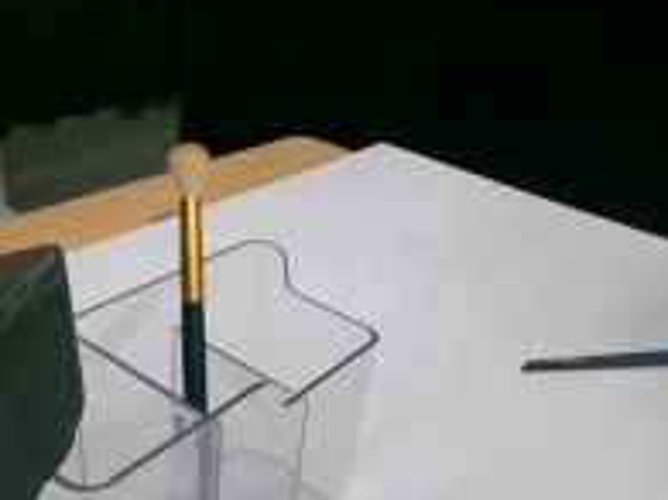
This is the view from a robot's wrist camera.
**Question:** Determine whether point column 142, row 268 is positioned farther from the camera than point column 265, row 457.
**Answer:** yep

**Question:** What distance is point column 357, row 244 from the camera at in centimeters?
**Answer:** In camera coordinates, point column 357, row 244 has a depth of 53.0 centimetres.

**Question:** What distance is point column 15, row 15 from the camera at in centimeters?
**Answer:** From the lens, point column 15, row 15 is about 229.2 centimetres away.

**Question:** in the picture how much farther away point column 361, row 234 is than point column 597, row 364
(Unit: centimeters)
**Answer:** From the camera, point column 361, row 234 is more distant than point column 597, row 364 by 12.7 centimetres.

